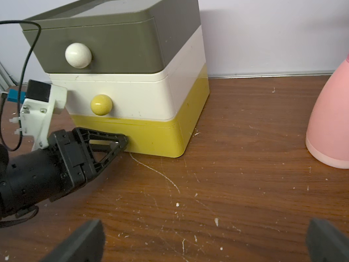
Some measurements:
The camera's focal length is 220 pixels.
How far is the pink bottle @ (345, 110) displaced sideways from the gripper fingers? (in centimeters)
right by 17.9cm

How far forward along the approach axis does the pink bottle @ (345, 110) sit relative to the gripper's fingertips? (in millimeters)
179mm

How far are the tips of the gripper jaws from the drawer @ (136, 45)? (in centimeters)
22.0cm

